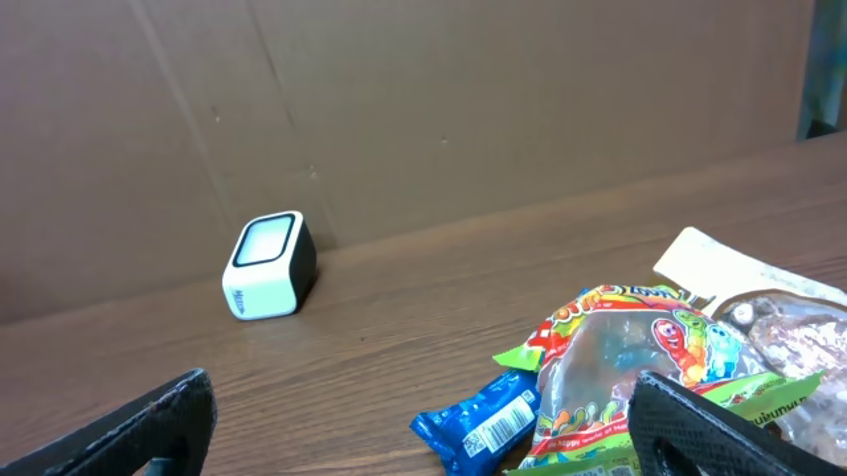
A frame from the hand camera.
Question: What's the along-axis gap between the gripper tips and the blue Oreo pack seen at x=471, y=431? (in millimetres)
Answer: Around 115 millimetres forward.

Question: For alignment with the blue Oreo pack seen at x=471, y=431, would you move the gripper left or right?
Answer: Right, no doubt.

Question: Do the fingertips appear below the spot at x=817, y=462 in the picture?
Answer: No.

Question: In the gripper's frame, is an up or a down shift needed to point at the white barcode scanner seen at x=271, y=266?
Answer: In the gripper frame, the vertical direction toward the white barcode scanner seen at x=271, y=266 is down.

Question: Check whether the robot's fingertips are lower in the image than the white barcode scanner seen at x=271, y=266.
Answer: Yes.

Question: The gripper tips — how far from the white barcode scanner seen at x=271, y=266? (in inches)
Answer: About 17.3 inches from the white barcode scanner seen at x=271, y=266.

